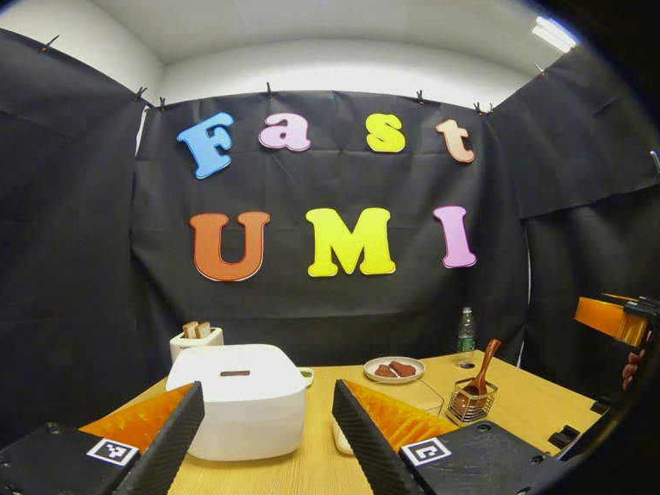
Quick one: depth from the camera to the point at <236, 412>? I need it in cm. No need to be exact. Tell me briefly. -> The point at <236, 412> sits 30 cm from the camera.
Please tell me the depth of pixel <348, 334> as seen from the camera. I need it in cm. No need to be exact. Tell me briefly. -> Judging by eye, pixel <348, 334> is 97 cm from the camera.
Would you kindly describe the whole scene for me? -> A wooden table stands in front of black cloth hung with colourful letters that spell "Fast UMI". On it are a white lidded container, a toaster with bread, a plate of brown pieces, a clear bottle and a small wire basket holding a wooden utensil. Two orange gripper fingers with black-and-white markers reach in from the bottom of the view.
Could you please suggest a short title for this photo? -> Tabletop beneath colourful letters
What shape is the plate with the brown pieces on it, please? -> Round
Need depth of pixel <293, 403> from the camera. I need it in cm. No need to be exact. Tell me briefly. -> The depth of pixel <293, 403> is 34 cm.
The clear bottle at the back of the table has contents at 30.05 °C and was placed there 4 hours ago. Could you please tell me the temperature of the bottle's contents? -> The bottle's contents are at 30.05 °C.
